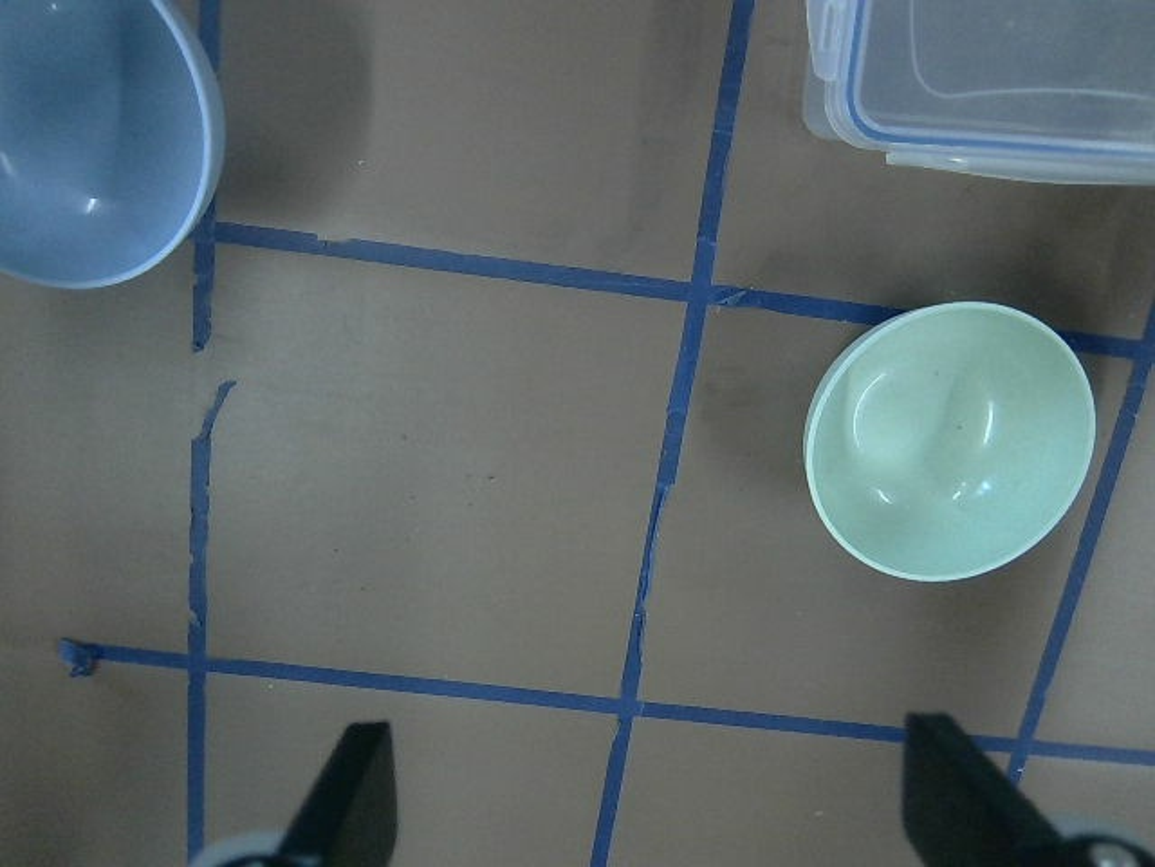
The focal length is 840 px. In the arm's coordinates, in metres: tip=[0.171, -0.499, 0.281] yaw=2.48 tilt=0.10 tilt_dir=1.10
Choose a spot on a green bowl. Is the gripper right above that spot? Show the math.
Green bowl: pixel (948, 447)
Going straight down, the gripper lands at: (594, 430)
Gap right in the picture ≈ 0.185 m
Gap up in the picture ≈ -0.012 m
Picture right, in the arm's axes = (cos(yaw), sin(yaw)) = (cos(2.48), sin(2.48)) = (-0.789, 0.614)
Picture up, in the arm's axes = (-sin(yaw), cos(yaw)) = (-0.614, -0.789)
Move = gap right × picture right + gap up × picture up = 0.185 × (-0.789, 0.614) + (-0.012) × (-0.614, -0.789) = (-0.139, 0.123) m
Goal = tip + move = (0.171, -0.499) + (-0.139, 0.123) = (0.032, -0.376) m
Length of the move = √((-0.139)² + 0.123²) = 0.186 m
Lined up (within 0.02 m)? 0.186 ≥ 0.02, so no
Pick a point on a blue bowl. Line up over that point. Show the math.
Blue bowl: pixel (110, 94)
Going straight down, the gripper lands at: (594, 430)
Gap right in the picture ≈ -0.223 m
Gap up in the picture ≈ 0.168 m
Picture right, in the arm's axes = (cos(yaw), sin(yaw)) = (cos(2.48), sin(2.48)) = (-0.789, 0.614)
Picture up, in the arm's axes = (-sin(yaw), cos(yaw)) = (-0.614, -0.789)
Move = gap right × picture right + gap up × picture up = -0.223 × (-0.789, 0.614) + 0.168 × (-0.614, -0.789) = (0.073, -0.269) m
Goal = tip + move = (0.171, -0.499) + (0.073, -0.269) = (0.244, -0.768) m
Length of the move = √(0.073² + (-0.269)²) = 0.279 m
Lined up to begin with (within 0.02 m)? 0.279 ≥ 0.02, so no
